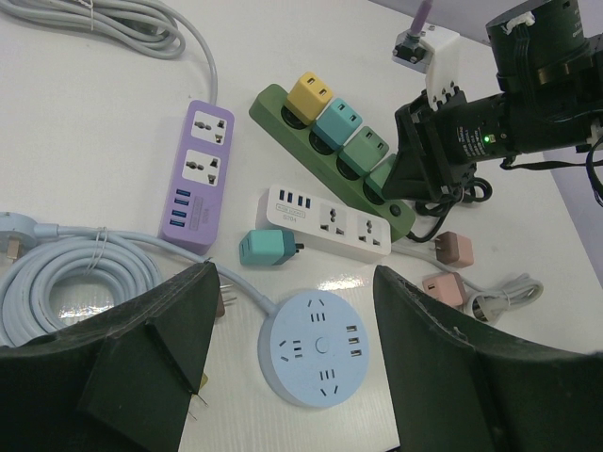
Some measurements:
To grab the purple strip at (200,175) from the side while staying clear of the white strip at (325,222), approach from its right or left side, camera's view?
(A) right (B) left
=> (B)
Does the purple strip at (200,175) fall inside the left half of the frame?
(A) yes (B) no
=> (A)
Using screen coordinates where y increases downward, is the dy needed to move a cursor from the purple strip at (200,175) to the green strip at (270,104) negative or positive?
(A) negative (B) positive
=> (A)
